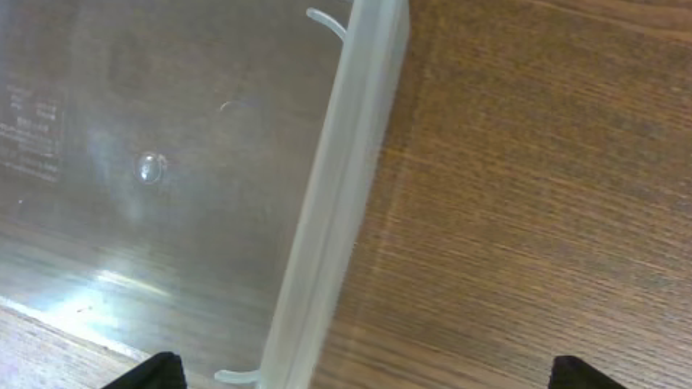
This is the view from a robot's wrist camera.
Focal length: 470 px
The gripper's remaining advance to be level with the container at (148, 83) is 0.12m.
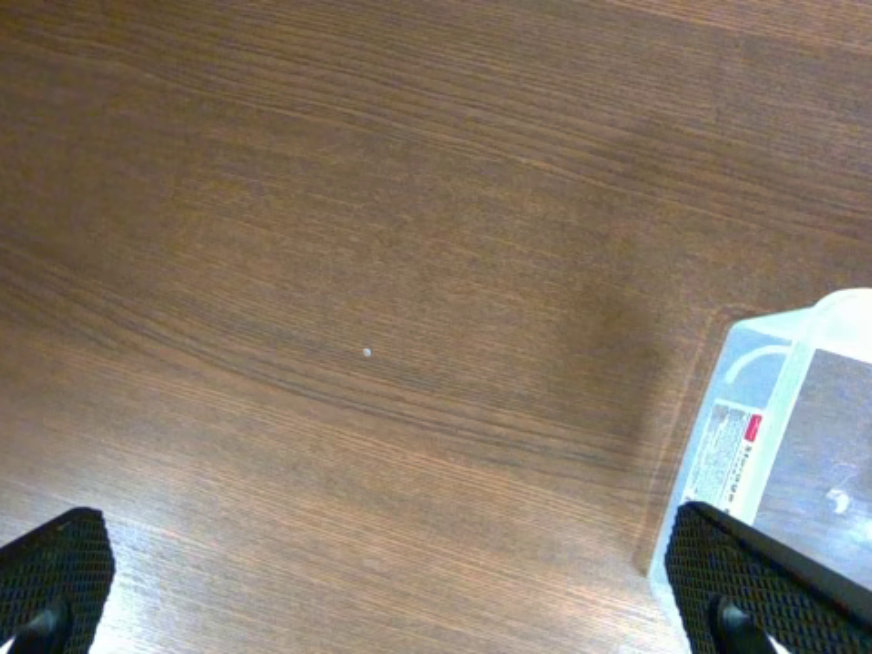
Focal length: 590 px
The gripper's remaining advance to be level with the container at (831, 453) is 0.19m.
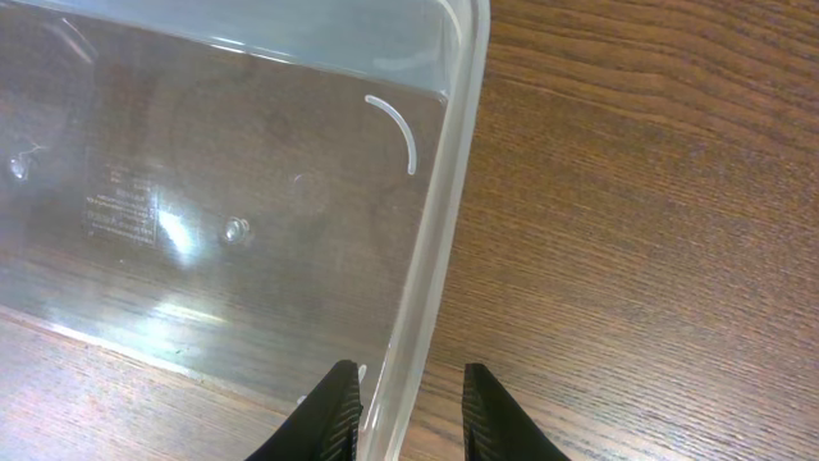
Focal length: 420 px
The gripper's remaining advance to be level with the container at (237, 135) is 0.12m.
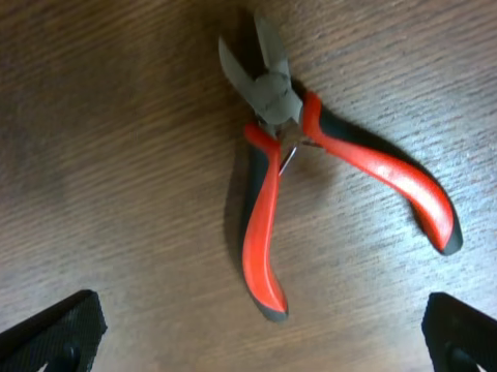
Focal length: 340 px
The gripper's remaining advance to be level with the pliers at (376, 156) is 0.03m.
